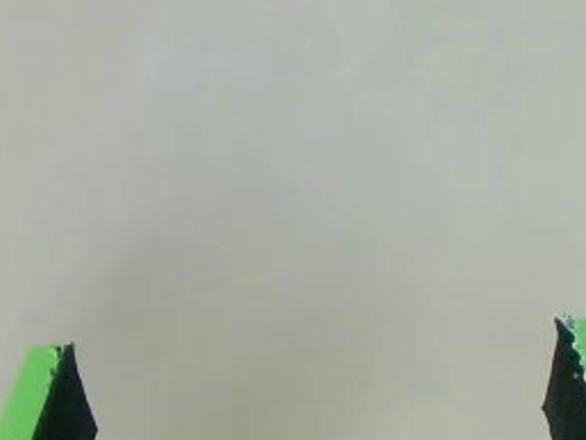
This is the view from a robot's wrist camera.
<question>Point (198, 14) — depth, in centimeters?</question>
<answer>Estimated at 37.7 cm.</answer>
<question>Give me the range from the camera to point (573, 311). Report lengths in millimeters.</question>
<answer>About 409 mm from the camera.</answer>
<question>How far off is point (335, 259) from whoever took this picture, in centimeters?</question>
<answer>It's roughly 39.3 cm from the lens.</answer>
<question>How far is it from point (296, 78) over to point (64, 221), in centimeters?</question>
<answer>Estimated: 12.9 cm.</answer>
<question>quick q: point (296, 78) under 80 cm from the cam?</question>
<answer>yes</answer>
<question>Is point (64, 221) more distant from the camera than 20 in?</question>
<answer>no</answer>
